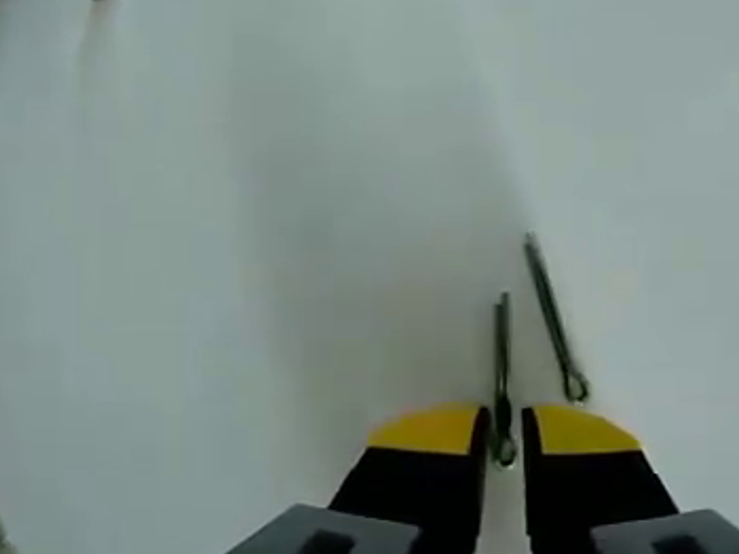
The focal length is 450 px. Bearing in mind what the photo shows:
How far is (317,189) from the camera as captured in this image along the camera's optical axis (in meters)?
0.14

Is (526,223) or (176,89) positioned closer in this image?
(526,223)

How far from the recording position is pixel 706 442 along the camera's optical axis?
109 mm

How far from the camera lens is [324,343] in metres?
0.13

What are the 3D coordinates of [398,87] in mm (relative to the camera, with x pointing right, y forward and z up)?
(7, 136, 60)

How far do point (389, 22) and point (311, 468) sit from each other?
0.15 m

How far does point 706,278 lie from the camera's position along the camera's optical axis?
0.11 metres

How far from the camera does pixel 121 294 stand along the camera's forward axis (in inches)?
5.87

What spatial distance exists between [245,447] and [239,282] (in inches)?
2.09

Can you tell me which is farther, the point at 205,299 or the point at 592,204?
the point at 205,299

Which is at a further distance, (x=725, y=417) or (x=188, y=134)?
(x=188, y=134)

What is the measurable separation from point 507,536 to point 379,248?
0.10 m

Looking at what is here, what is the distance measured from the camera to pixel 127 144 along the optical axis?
0.505ft

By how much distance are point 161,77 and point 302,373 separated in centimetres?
12.4

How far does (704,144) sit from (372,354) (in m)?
0.13

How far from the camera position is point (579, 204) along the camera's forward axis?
0.12 metres

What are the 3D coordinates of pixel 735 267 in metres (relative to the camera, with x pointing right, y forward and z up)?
(0.118, 0.111, -0.001)

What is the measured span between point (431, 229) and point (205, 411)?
96 mm

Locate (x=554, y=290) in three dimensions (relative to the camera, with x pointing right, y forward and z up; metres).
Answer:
(0.053, 0.122, -0.005)

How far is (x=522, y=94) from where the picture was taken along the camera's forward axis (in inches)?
5.05

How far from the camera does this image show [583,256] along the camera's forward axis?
12.2 cm
